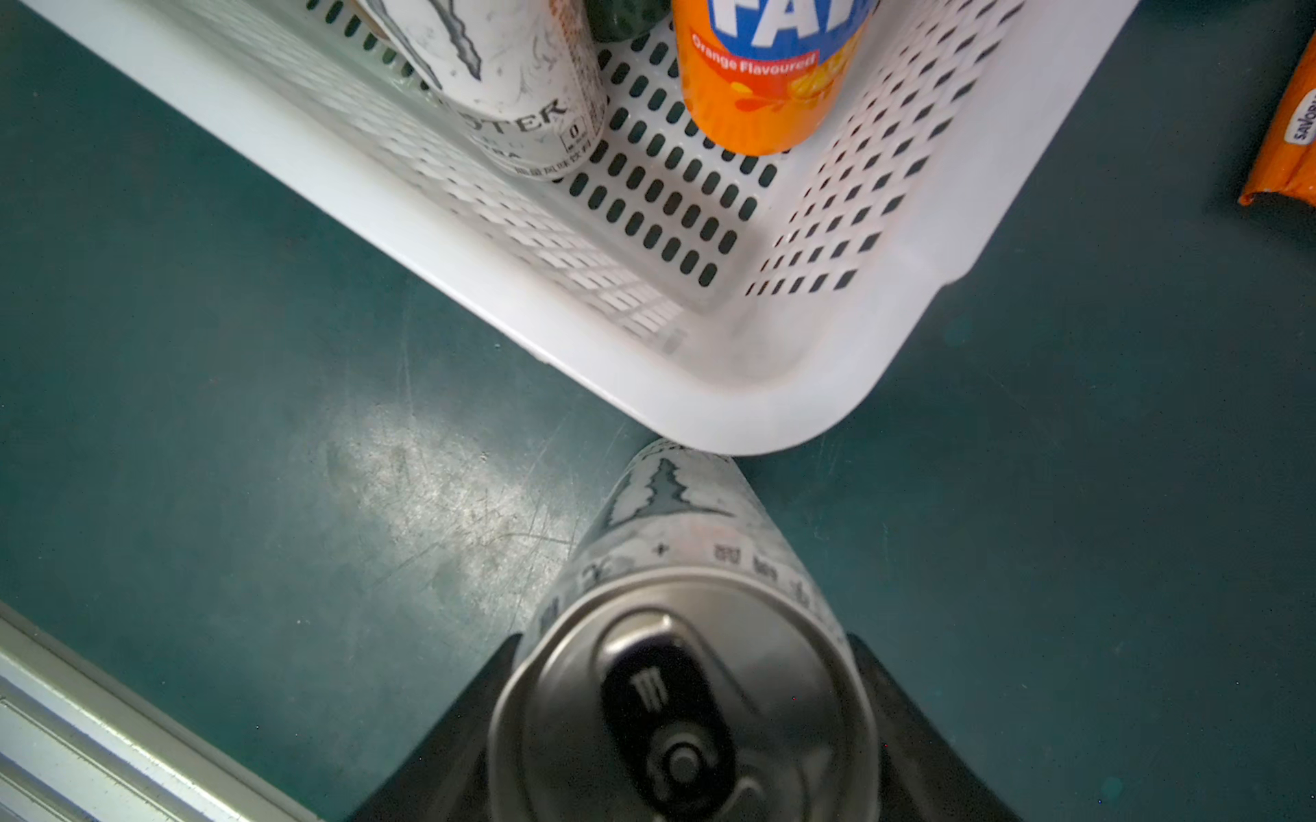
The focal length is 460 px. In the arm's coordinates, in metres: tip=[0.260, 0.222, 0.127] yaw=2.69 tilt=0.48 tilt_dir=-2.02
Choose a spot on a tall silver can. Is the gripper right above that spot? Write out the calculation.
Tall silver can: at (683, 703)
Spot straight below the gripper: (673, 665)
Offset right in the picture ≈ 0.001 m
Offset up in the picture ≈ 0.012 m (measured parallel to the ground, though from here the point appears below the landing spot)
Picture right, in the arm's axes = (cos(yaw), sin(yaw)) = (cos(2.69), sin(2.69)) = (-0.900, 0.436)
Picture up, in the arm's axes = (-sin(yaw), cos(yaw)) = (-0.436, -0.900)
Move = offset right × picture right + offset up × picture up = 0.001 × (-0.900, 0.436) + 0.012 × (-0.436, -0.900) = (-0.006, -0.010) m
Target = tip + move = (0.260, 0.222) + (-0.006, -0.010) = (0.254, 0.212) m
Length of the move = √((-0.006)² + (-0.010)²) = 0.012 m
Lined up (within 0.02 m)? 0.012 < 0.02, so yes
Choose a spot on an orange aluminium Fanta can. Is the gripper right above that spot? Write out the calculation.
Orange aluminium Fanta can: at (765, 55)
Spot straight below the gripper: (673, 665)
Offset right in the picture ≈ 0.025 m
Offset up in the picture ≈ 0.147 m
Picture right, in the arm's axes = (cos(yaw), sin(yaw)) = (cos(2.69), sin(2.69)) = (-0.900, 0.436)
Picture up, in the arm's axes = (-sin(yaw), cos(yaw)) = (-0.436, -0.900)
Move = offset right × picture right + offset up × picture up = 0.025 × (-0.900, 0.436) + 0.147 × (-0.436, -0.900) = (-0.087, -0.121) m
Target = tip + move = (0.260, 0.222) + (-0.087, -0.121) = (0.173, 0.101) m
Length of the move = √((-0.087)² + (-0.121)²) = 0.149 m
Lined up (within 0.02 m)? 0.149 ≥ 0.02, so no
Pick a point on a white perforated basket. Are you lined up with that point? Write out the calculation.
White perforated basket: at (720, 283)
Spot straight below the gripper: (673, 665)
Offset right in the picture ≈ 0.020 m
Offset up in the picture ≈ 0.102 m
Picture right, in the arm's axes = (cos(yaw), sin(yaw)) = (cos(2.69), sin(2.69)) = (-0.900, 0.436)
Picture up, in the arm's axes = (-sin(yaw), cos(yaw)) = (-0.436, -0.900)
Move = offset right × picture right + offset up × picture up = 0.020 × (-0.900, 0.436) + 0.102 × (-0.436, -0.900) = (-0.062, -0.083) m
Target = tip + move = (0.260, 0.222) + (-0.062, -0.083) = (0.198, 0.139) m
Length of the move = √((-0.062)² + (-0.083)²) = 0.104 m
Lined up (within 0.02 m)? 0.104 ≥ 0.02, so no
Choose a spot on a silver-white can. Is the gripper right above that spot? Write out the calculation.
Silver-white can: at (504, 55)
Spot straight below the gripper: (673, 665)
Offset right in the picture ≈ -0.048 m
Offset up in the picture ≈ 0.140 m
Picture right, in the arm's axes = (cos(yaw), sin(yaw)) = (cos(2.69), sin(2.69)) = (-0.900, 0.436)
Picture up, in the arm's axes = (-sin(yaw), cos(yaw)) = (-0.436, -0.900)
Move = offset right × picture right + offset up × picture up = -0.048 × (-0.900, 0.436) + 0.140 × (-0.436, -0.900) = (-0.018, -0.147) m
Target = tip + move = (0.260, 0.222) + (-0.018, -0.147) = (0.242, 0.075) m
Length of the move = √((-0.018)² + (-0.147)²) = 0.148 m
Lined up (within 0.02 m)? 0.148 ≥ 0.02, so no
